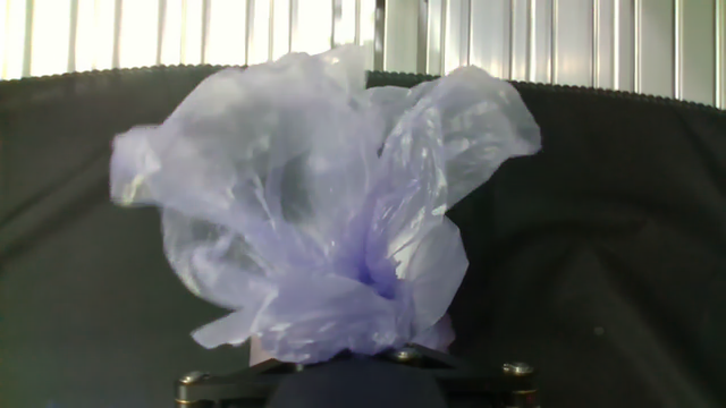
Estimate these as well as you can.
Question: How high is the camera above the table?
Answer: 46.6 cm

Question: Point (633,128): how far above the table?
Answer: 0.0 cm

